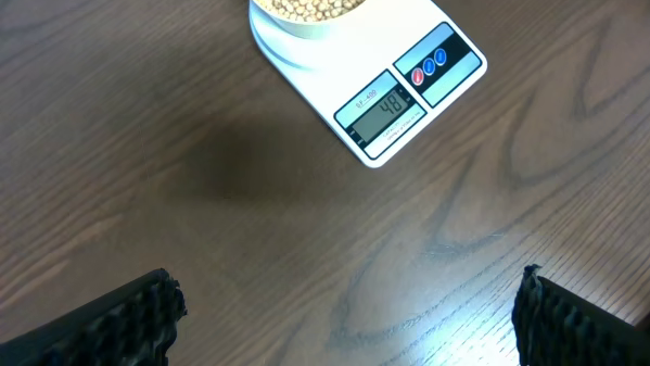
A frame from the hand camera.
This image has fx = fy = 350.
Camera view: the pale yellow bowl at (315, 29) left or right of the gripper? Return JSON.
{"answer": "left"}
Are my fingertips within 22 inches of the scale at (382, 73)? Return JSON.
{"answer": true}
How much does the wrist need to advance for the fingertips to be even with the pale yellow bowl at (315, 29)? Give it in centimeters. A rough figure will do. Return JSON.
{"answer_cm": 23}
